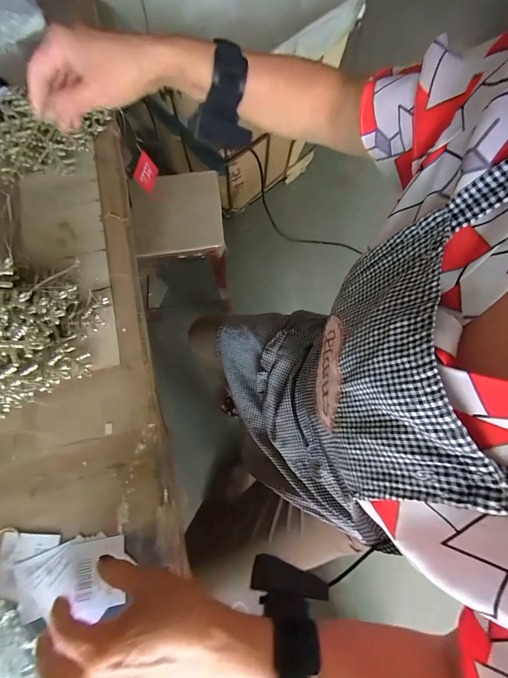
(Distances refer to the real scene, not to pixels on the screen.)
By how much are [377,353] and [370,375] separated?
0.054ft

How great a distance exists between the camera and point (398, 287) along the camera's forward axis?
0.215m

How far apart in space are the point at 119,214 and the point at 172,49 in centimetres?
21.3

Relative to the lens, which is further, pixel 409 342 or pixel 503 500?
pixel 409 342

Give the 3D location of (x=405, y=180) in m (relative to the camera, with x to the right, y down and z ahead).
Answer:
(0.147, -0.154, 0.279)

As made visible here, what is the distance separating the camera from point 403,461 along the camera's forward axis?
19.0 centimetres

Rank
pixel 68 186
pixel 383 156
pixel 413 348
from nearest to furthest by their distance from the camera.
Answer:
pixel 413 348 < pixel 383 156 < pixel 68 186

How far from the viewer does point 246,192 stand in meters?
1.146

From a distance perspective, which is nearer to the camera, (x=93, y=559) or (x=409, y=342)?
(x=409, y=342)

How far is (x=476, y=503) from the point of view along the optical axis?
0.150 m

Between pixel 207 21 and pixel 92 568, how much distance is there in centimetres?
194.7

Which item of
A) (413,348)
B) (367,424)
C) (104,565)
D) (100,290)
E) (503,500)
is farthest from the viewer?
(100,290)

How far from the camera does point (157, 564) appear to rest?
11.01 inches

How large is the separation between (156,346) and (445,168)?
994 mm

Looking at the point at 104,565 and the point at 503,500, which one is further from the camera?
the point at 104,565

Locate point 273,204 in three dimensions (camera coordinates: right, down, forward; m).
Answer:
(0.093, -0.650, 1.392)

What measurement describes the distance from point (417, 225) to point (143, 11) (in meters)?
1.804

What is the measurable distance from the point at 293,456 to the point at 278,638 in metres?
0.234

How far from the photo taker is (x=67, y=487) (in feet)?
1.006

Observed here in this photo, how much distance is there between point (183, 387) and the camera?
3.584 feet

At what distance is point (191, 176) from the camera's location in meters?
0.758

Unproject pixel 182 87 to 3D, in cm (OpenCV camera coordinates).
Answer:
(-7.5, -26.4, 30.2)

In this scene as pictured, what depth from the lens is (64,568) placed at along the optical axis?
0.284 metres
